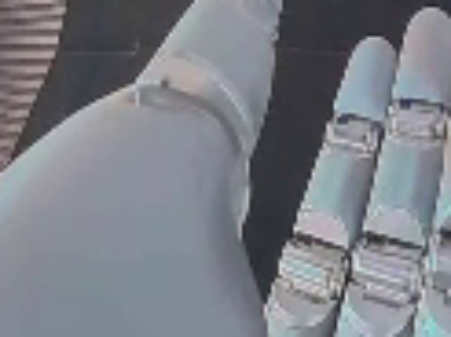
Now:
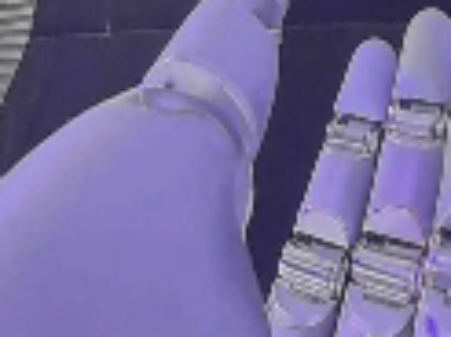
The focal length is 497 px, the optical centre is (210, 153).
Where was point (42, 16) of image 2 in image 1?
[69, 31]
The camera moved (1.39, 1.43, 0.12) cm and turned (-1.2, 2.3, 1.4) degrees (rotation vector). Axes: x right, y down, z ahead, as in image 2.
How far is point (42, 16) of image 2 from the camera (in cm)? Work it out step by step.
In image 1: (69, 31)
Lens distortion: too large to triangulate
Depth ≈ 124.3 cm
